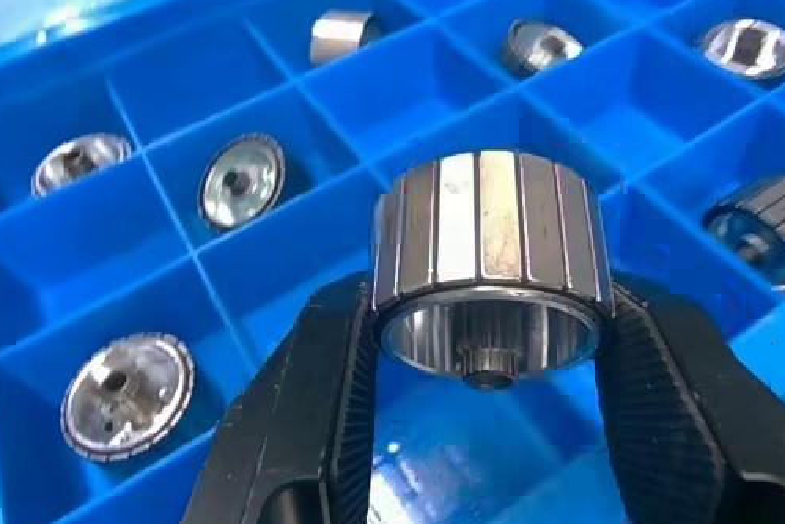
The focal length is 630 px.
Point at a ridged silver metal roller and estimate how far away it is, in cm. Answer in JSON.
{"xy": [493, 296], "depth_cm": 7.7}
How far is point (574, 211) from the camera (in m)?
0.085
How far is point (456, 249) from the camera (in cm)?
7.9
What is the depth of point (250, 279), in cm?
18.3
